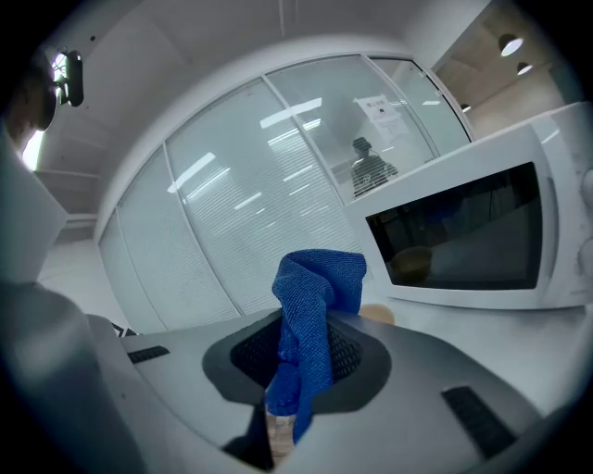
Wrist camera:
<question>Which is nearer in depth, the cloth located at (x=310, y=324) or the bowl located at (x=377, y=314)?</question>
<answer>The cloth is in front.</answer>
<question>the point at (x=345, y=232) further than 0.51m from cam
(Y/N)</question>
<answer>Y.</answer>
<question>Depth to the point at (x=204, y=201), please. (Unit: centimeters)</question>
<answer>It's about 89.4cm away.</answer>
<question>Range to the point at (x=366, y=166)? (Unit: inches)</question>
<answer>Estimated at 34.3in.</answer>
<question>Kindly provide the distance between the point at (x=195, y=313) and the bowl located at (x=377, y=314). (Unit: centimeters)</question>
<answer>137.4cm</answer>
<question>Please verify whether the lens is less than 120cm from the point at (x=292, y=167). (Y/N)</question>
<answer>Y.</answer>
